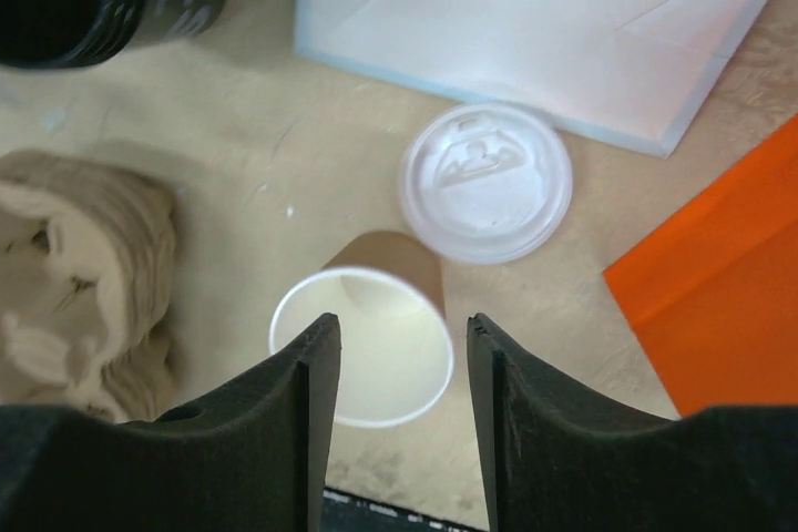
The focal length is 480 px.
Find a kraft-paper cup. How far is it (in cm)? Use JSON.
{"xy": [365, 270], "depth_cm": 21.2}
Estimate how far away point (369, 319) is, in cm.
28.8
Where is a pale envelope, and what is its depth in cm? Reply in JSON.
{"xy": [612, 63], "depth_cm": 23.0}
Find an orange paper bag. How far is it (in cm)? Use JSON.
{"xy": [739, 287], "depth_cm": 20.9}
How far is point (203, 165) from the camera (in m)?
0.294
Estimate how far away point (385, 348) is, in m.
0.274
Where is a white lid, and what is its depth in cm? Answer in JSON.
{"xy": [486, 177], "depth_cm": 27.2}
